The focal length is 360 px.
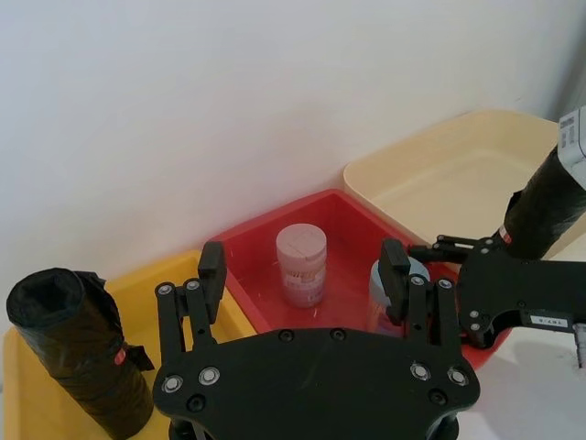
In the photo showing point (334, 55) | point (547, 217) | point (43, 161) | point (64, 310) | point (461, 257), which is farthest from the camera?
point (334, 55)

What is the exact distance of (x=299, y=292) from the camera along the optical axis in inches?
14.80

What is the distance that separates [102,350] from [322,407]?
7.58 inches

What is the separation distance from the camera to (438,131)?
55.7 cm

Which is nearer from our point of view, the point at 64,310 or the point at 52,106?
the point at 64,310

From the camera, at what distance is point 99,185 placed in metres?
0.300

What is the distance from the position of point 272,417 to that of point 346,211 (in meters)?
0.355

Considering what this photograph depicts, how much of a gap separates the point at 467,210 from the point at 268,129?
12.83 inches

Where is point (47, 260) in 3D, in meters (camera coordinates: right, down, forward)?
(-0.206, 0.033, 0.300)

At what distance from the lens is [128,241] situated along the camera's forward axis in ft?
1.121

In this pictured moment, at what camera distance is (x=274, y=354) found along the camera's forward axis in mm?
109

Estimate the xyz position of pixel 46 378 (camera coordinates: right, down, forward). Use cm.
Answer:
(-21.3, 13.6, 30.9)

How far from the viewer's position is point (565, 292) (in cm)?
21.7

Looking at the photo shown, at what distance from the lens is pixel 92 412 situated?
262mm

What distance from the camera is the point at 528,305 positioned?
0.224 m

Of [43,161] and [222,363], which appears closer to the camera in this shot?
[222,363]

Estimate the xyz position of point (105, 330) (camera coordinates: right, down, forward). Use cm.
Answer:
(-12.0, 7.0, 23.1)

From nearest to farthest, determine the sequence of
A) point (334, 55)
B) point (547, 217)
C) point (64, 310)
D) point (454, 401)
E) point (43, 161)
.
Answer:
1. point (454, 401)
2. point (64, 310)
3. point (547, 217)
4. point (43, 161)
5. point (334, 55)

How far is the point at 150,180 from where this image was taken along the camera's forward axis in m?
0.327

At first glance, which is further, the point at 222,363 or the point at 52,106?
the point at 52,106

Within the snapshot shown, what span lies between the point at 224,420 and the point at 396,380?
4.8 cm

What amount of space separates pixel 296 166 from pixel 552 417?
0.345m

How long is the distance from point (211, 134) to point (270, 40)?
103 mm
